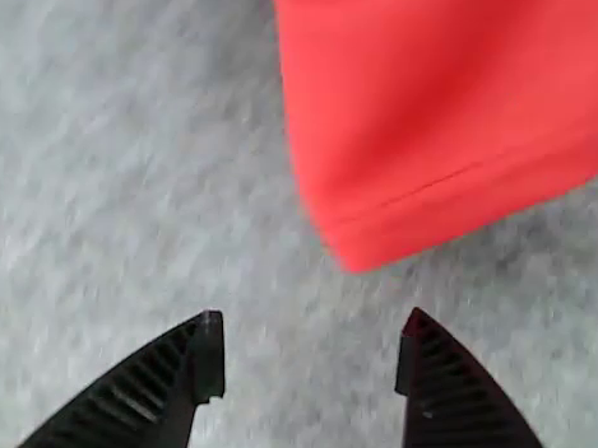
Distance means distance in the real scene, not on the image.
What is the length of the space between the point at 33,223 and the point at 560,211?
167 millimetres

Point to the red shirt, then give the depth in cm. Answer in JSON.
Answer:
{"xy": [450, 97], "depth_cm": 16.7}

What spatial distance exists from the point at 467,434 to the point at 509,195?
0.100 m

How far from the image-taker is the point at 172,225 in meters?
0.185

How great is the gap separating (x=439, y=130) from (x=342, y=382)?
9.0 centimetres

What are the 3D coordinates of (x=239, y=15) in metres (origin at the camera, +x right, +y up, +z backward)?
(-0.018, 0.061, -0.169)

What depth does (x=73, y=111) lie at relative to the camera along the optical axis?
0.174m

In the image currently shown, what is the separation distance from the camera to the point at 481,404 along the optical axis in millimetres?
99

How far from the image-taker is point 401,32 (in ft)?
0.520

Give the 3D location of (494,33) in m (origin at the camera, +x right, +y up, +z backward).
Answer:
(0.052, 0.051, -0.162)

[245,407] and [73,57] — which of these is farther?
[245,407]

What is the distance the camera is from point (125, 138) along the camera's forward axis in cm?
17.7

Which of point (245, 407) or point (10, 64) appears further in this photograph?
point (245, 407)

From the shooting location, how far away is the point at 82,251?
186mm

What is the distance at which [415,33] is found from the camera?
15.9cm

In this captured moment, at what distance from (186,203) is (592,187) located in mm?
124

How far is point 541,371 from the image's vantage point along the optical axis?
0.201 metres
